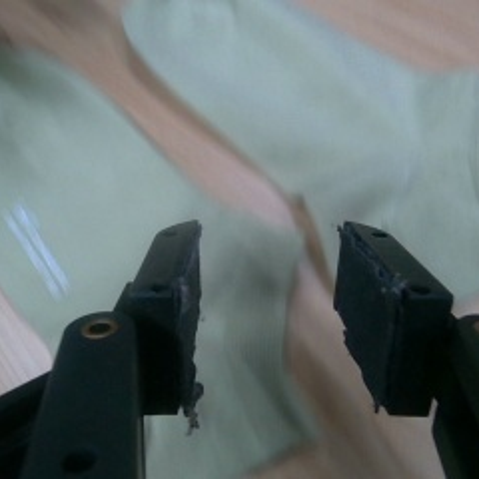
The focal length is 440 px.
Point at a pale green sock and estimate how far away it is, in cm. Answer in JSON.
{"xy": [64, 190], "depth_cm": 17.0}
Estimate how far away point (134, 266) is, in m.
0.15
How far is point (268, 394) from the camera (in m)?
0.13
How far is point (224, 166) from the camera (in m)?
0.17
